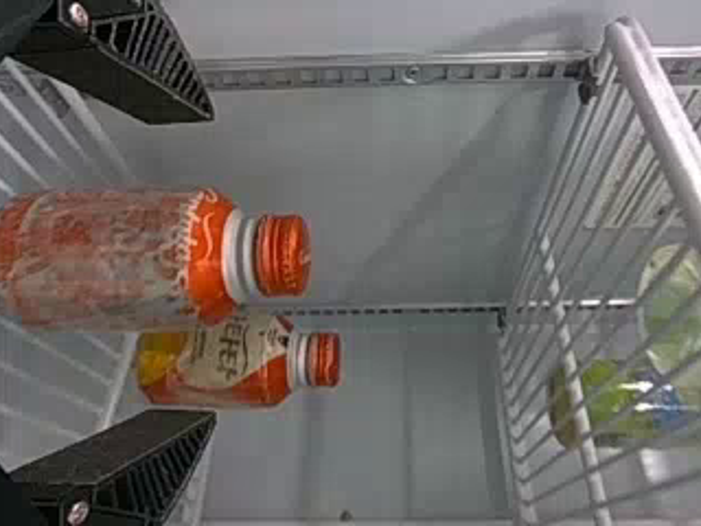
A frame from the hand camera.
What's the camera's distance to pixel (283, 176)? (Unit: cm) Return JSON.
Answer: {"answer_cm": 32.6}
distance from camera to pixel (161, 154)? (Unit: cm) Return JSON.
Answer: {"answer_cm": 31.2}
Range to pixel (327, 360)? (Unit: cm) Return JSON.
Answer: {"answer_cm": 31.8}
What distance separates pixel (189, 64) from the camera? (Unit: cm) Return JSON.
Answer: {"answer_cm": 15.7}
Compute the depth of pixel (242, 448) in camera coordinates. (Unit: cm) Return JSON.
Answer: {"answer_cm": 45.8}
